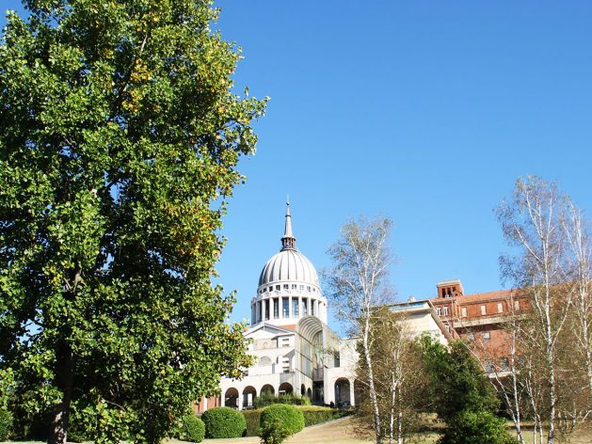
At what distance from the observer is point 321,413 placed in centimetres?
6518

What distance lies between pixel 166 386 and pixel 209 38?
420 inches

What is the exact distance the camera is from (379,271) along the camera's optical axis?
2957 centimetres

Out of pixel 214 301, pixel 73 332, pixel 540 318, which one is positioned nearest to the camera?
pixel 73 332

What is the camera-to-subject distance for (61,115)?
17.1 metres

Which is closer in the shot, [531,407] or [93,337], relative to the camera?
[93,337]

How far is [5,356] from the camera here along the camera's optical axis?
55.1 feet

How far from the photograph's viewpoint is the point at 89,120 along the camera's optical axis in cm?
1768

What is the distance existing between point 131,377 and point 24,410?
2721 mm

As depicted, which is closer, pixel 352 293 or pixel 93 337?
pixel 93 337

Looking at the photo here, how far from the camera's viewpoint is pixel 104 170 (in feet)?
57.1

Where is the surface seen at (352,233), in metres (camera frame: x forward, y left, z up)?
(29.91, -2.54, -0.53)

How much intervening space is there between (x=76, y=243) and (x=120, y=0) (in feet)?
26.2

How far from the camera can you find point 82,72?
19.0 meters

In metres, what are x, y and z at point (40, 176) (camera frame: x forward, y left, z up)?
(16.86, 6.49, 1.16)

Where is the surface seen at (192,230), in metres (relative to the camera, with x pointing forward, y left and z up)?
(17.76, 2.77, -0.24)

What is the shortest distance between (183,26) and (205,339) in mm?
9486

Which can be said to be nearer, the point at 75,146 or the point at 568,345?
the point at 75,146

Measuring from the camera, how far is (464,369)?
45.9 meters

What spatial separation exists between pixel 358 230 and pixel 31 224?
53.8ft

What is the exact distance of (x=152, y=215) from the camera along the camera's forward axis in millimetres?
17153

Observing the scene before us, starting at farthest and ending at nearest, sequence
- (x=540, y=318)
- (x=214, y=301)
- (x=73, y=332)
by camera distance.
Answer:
1. (x=540, y=318)
2. (x=214, y=301)
3. (x=73, y=332)

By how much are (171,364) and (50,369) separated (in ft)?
10.2
